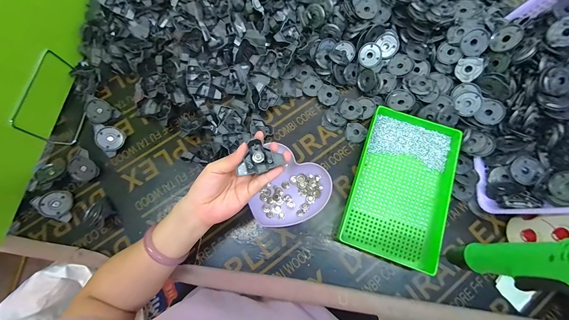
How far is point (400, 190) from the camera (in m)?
0.41
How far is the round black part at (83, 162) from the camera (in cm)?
44.3
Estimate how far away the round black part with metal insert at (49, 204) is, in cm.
42.3
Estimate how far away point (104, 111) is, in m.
0.47
